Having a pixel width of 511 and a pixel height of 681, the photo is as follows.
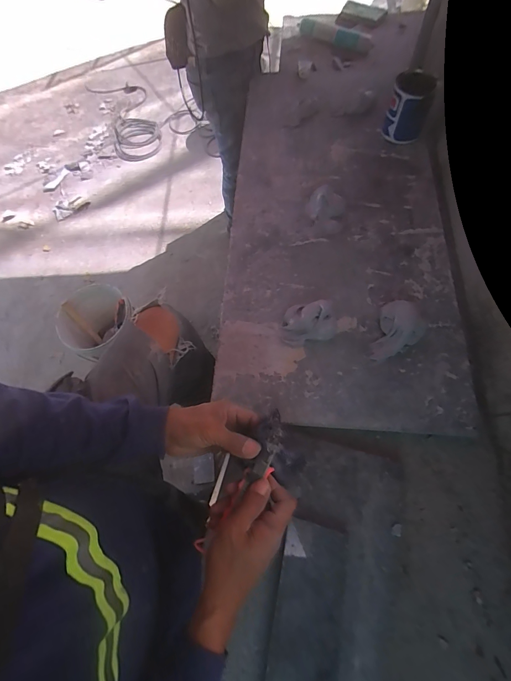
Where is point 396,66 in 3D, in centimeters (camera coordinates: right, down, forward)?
(44.1, -85.7, 98.9)

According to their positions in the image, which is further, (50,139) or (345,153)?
(50,139)

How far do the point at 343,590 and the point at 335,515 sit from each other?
0.10 m

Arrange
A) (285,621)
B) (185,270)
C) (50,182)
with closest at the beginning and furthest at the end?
(285,621) → (185,270) → (50,182)

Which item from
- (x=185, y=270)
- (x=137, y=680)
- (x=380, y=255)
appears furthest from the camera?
(x=185, y=270)

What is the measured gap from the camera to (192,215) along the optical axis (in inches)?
71.89

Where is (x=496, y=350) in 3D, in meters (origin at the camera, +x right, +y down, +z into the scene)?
(0.434, 0.017, 0.571)

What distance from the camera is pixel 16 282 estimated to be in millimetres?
1735

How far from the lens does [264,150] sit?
33.17 inches

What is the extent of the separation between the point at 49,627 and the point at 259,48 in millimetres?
1362

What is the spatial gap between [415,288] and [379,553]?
50.0cm

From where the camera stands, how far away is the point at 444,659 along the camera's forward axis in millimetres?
471

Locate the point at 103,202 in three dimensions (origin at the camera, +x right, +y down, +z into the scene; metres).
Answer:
(-0.925, -0.841, 1.932)

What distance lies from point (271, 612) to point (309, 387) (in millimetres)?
356

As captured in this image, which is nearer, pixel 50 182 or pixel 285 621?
pixel 285 621

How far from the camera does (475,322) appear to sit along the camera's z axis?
633 millimetres

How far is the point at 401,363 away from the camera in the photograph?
24.37 inches

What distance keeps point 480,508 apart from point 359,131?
0.94m

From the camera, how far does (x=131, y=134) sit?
2.15m

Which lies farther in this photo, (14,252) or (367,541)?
(14,252)

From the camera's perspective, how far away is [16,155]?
2062mm

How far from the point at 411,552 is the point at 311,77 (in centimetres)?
126.3

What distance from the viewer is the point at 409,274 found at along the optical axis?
693 mm
